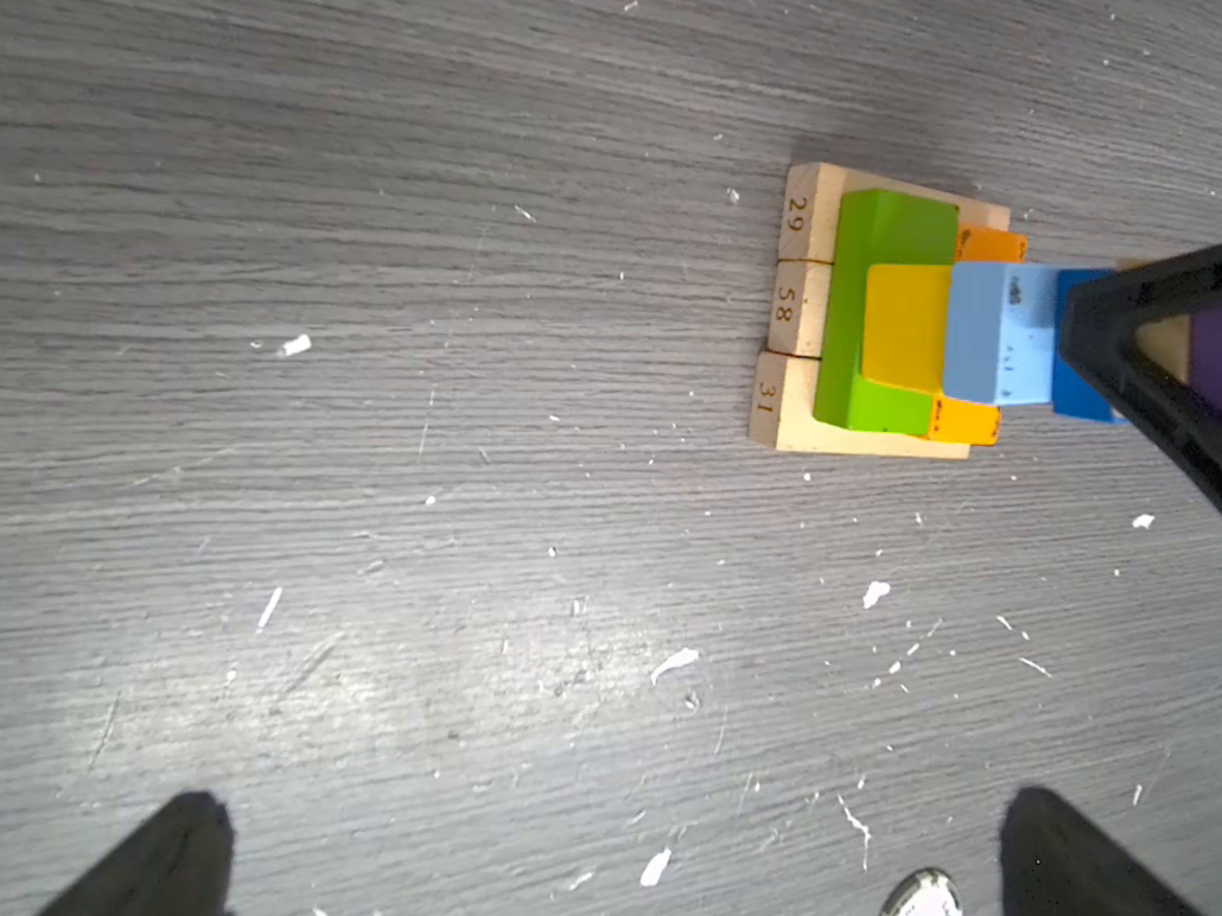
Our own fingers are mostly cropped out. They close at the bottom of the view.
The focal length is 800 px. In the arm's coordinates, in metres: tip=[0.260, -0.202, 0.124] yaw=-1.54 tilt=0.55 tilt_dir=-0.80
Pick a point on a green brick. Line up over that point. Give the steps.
Green brick: pixel (897, 227)
Spot straight below the gripper: (402, 562)
Gap right in the picture ≈ 0.124 m
Gap up in the picture ≈ 0.077 m
Picture right, in the arm's axes = (cos(yaw), sin(yaw)) = (cos(-1.54), sin(-1.54)) = (0.031, -1.000)
Picture up, in the arm's axes = (-sin(yaw), cos(yaw)) = (1.000, 0.031)
Move = gap right · picture right + gap up · picture up = 0.124 · (0.031, -1.000) + 0.077 · (1.000, 0.031) = (0.081, -0.122) m
New position = tip + move = (0.260, -0.202) + (0.081, -0.122) = (0.341, -0.324) m
Distance to move = √(0.081² + (-0.122)²) = 0.146 m
Lined up before the move (within 0.02 m)? 0.146 ≥ 0.02, so no
